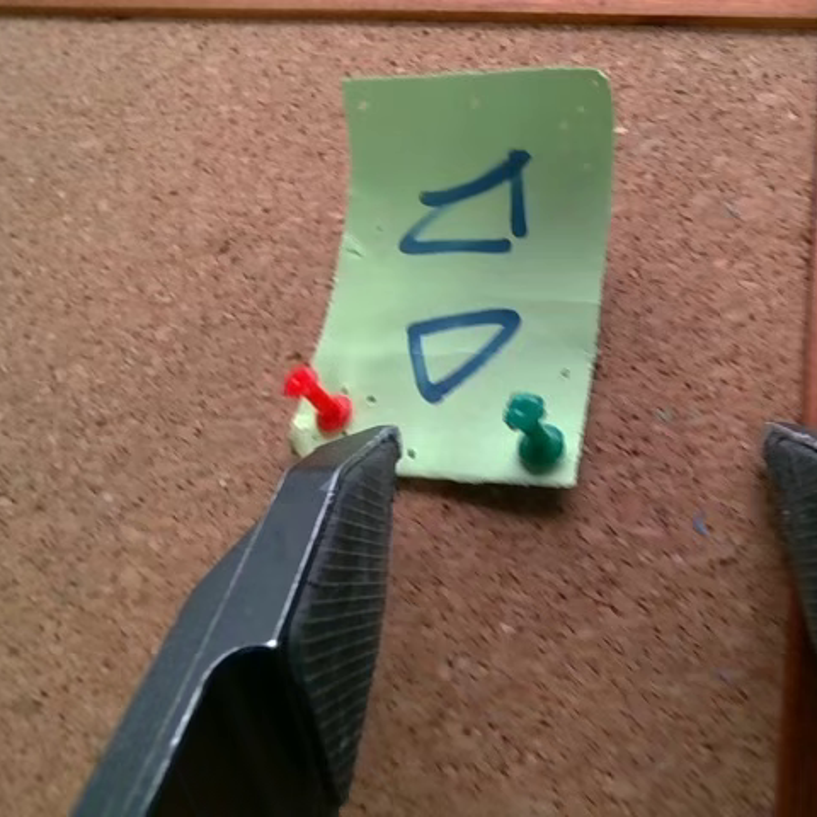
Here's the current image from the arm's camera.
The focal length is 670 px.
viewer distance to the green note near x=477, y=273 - 0.124 m.
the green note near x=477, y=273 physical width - 0.052 m.
